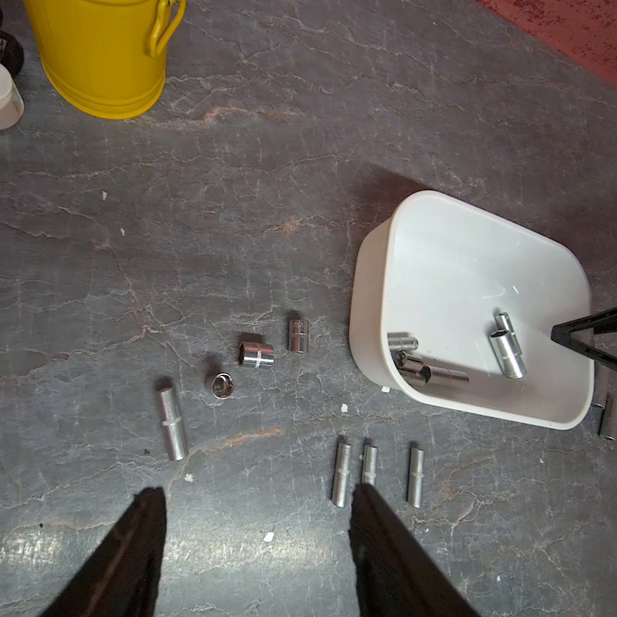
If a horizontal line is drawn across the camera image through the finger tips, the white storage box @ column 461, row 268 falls above it.
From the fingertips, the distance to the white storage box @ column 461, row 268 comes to 36.6 cm.
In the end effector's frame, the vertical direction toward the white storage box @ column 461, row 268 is down.
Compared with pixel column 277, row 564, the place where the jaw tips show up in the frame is higher.
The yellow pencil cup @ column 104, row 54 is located 25.2 cm from the end effector's fingertips.
